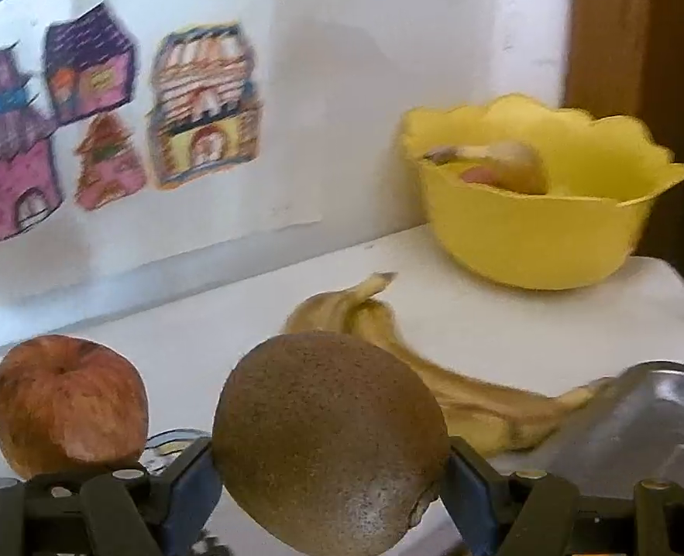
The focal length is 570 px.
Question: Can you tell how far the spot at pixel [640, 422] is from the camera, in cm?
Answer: Approximately 28.7 cm

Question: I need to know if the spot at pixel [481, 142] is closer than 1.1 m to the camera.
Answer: Yes

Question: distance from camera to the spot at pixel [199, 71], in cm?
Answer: Approximately 35.3 cm

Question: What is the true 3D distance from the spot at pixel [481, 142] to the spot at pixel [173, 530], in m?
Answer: Approximately 0.465 m

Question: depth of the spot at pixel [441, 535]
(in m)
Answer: Approximately 0.221 m

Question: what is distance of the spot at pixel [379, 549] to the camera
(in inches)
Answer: Approximately 4.5 in

